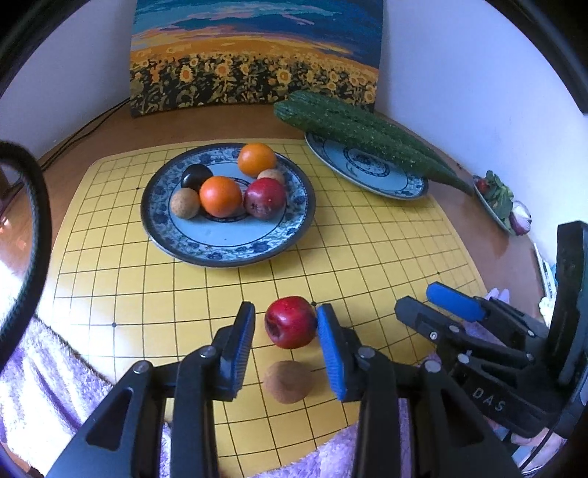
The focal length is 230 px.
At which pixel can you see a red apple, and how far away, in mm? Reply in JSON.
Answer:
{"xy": [290, 325], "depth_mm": 105}

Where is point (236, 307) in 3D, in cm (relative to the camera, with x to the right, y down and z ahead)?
(-3.2, 3.6, 14.1)

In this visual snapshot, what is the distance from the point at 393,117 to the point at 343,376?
0.595 m

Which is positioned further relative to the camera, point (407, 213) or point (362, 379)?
point (407, 213)

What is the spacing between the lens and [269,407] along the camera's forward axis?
10.9 centimetres

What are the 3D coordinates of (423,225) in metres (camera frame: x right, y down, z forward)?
(0.161, -0.030, 0.226)

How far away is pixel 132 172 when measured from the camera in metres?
0.193

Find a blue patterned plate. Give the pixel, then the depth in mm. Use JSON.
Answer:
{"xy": [223, 242], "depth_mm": 160}

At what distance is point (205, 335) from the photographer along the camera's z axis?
0.414ft

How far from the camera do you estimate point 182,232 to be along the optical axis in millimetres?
158

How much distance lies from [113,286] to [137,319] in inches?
1.33

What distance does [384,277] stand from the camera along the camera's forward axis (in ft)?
0.573

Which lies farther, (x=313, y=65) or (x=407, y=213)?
(x=313, y=65)

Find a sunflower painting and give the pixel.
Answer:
(254,55)

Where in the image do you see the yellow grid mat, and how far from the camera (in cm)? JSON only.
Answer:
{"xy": [367, 258], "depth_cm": 18.2}

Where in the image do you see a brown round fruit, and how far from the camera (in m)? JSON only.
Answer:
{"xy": [287, 382], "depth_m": 0.100}

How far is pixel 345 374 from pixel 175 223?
0.155 metres

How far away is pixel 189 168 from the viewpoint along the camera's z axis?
168mm

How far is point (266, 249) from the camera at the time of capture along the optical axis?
0.515 ft

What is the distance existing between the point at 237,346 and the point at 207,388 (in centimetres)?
2.3

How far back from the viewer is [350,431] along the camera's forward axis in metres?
0.093
